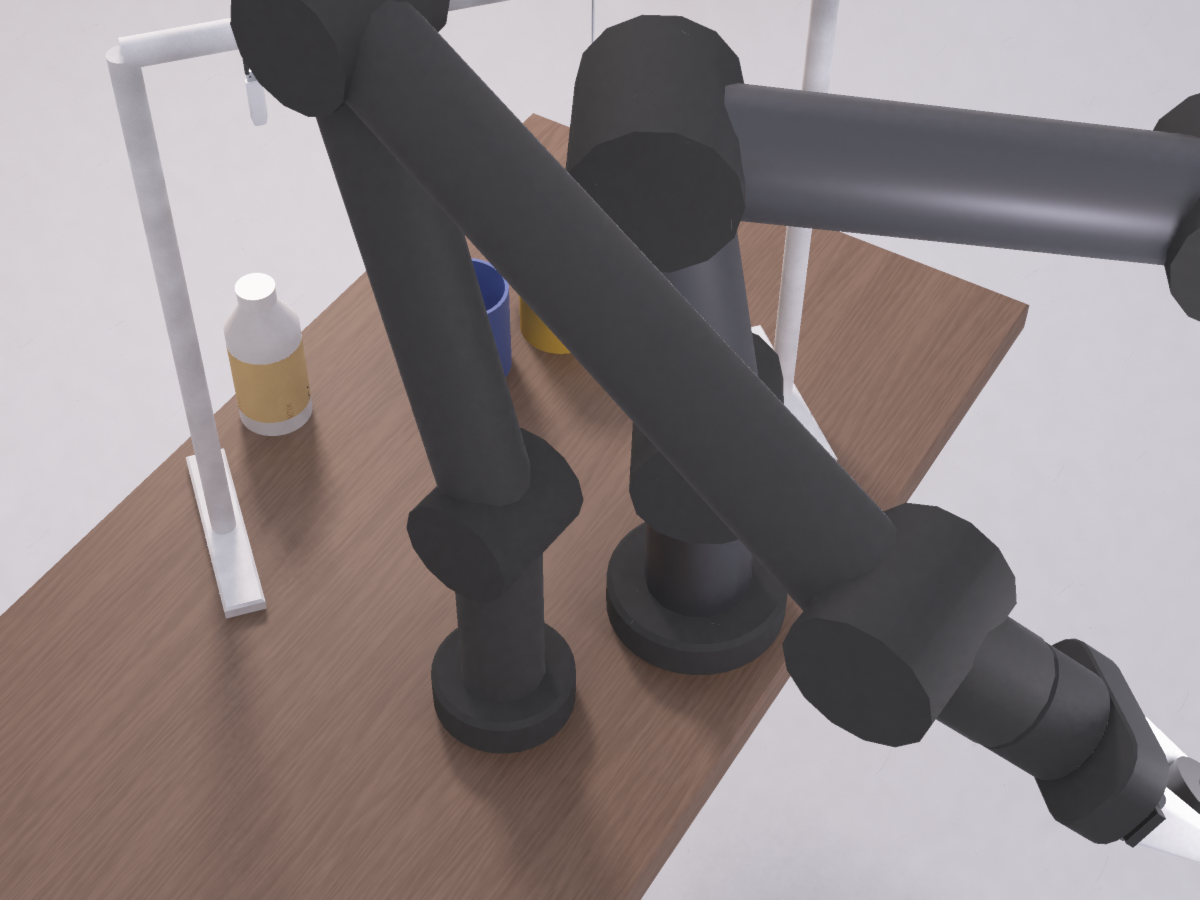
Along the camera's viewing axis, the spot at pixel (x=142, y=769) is 125 cm out.
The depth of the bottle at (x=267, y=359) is 140 cm.
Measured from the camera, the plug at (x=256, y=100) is 113 cm away.
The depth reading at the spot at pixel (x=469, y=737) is 125 cm.
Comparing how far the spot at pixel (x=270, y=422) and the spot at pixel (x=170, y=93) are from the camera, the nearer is the spot at pixel (x=270, y=422).
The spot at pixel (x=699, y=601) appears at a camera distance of 129 cm.
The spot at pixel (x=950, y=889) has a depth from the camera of 198 cm.
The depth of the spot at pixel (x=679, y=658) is 129 cm.
